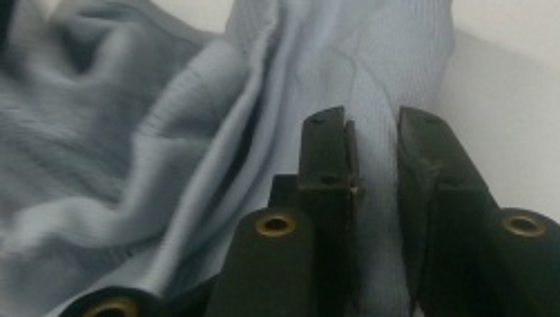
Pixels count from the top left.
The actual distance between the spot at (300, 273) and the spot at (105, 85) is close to 149 millimeters.
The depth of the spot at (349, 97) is 113 millimeters.
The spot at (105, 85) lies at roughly 188 millimeters from the camera.
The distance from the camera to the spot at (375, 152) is 97 millimeters.
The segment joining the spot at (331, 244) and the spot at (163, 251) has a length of 95 millimeters.
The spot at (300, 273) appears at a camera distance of 62 millimeters.
